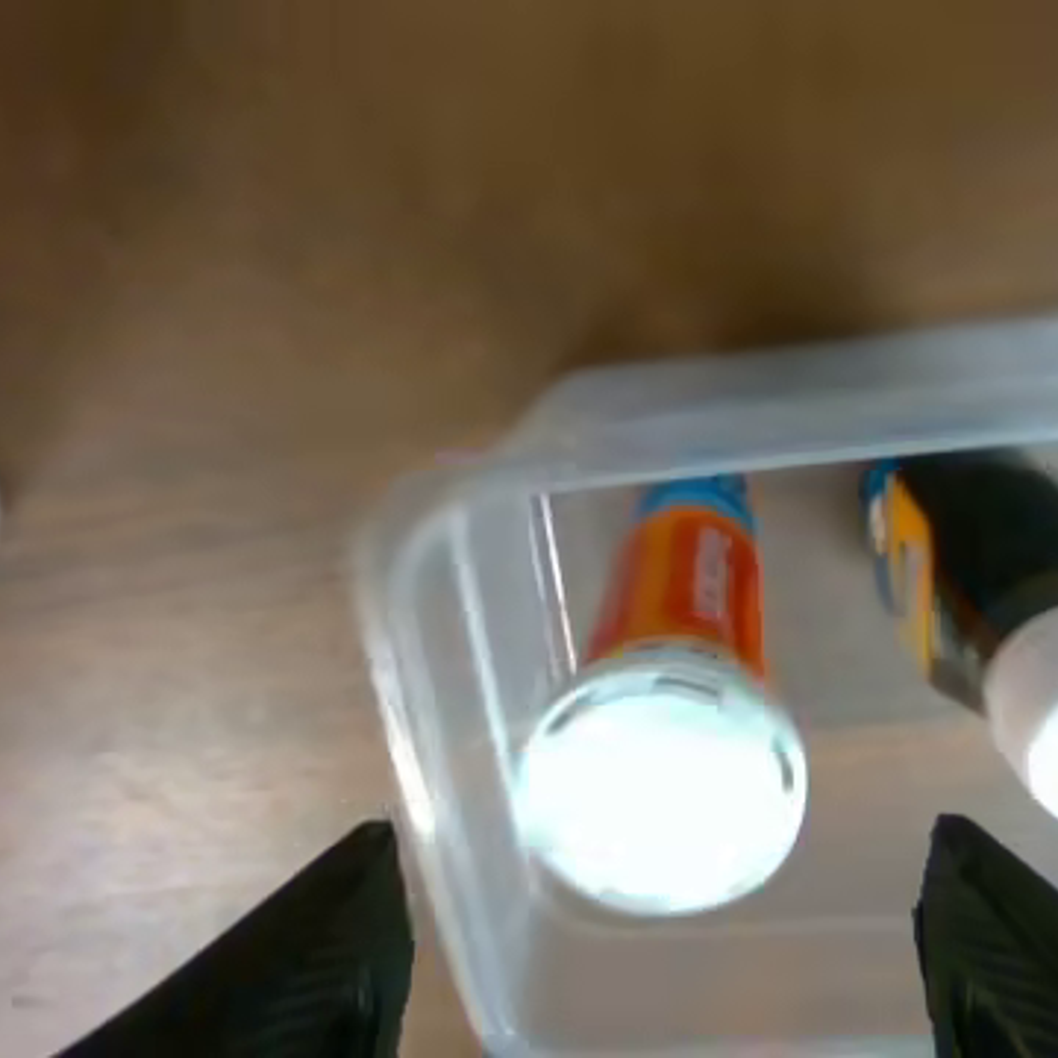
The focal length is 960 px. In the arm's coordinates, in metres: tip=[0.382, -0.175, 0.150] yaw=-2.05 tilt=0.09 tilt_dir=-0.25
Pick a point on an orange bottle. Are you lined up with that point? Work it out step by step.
Orange bottle: pixel (656, 771)
Spot straight below the gripper: (668, 763)
Error right in the picture ≈ -0.002 m
Error up in the picture ≈ -0.001 m
Picture right, in the arm's axes = (cos(yaw), sin(yaw)) = (cos(-2.05), sin(-2.05)) = (-0.461, -0.887)
Picture up, in the arm's axes = (-sin(yaw), cos(yaw)) = (0.887, -0.461)
Move = error right · picture right + error up · picture up = -0.002 · (-0.461, -0.887) + (-0.001) · (0.887, -0.461) = (0.000, 0.002) m
Target = tip + move = (0.382, -0.175) + (0.000, 0.002) = (0.382, -0.173) m
Length of the move = √(0.000² + 0.002²) = 0.002 m
Lined up (within 0.02 m)? 0.002 < 0.02, so yes
